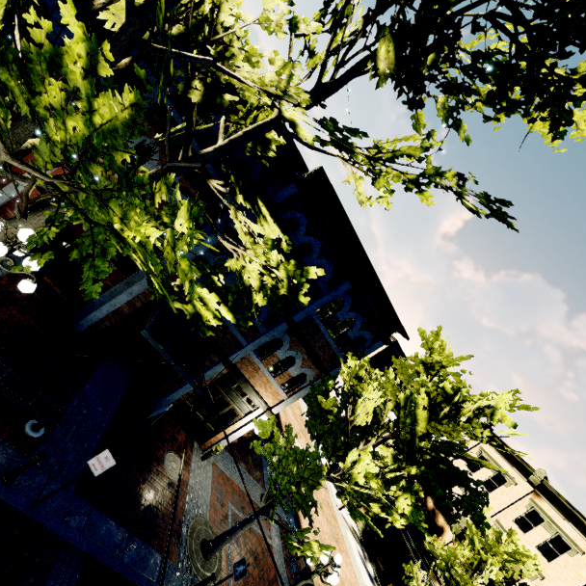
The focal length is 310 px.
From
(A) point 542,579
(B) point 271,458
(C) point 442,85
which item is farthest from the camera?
(A) point 542,579

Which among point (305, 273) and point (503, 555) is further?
point (503, 555)

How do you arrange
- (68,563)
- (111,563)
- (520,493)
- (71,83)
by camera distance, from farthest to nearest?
(520,493)
(111,563)
(68,563)
(71,83)

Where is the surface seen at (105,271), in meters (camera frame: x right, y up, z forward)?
(-2.20, 0.25, 3.60)

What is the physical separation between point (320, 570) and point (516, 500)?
22743 mm

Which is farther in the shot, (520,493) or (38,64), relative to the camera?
(520,493)

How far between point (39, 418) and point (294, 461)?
673cm

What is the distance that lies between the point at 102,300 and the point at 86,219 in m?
7.21

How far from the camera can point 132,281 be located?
10.5 m

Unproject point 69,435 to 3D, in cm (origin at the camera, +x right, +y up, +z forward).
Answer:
(-570, -364, 780)

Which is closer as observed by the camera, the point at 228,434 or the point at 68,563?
the point at 68,563

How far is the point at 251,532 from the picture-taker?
41.3 feet

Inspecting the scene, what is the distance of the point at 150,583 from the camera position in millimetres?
7446

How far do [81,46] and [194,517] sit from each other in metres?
12.2

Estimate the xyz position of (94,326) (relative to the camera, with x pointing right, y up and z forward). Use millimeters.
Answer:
(-6758, -1142, 10453)

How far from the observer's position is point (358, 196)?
807cm

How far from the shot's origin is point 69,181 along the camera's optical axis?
4.30 meters

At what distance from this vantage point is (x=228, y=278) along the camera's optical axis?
10788mm

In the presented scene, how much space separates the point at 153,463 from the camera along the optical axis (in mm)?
9912

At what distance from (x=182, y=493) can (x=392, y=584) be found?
23.1m

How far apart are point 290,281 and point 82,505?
23.2 ft

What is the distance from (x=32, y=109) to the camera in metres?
4.25

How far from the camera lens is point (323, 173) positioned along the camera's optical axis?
388 inches
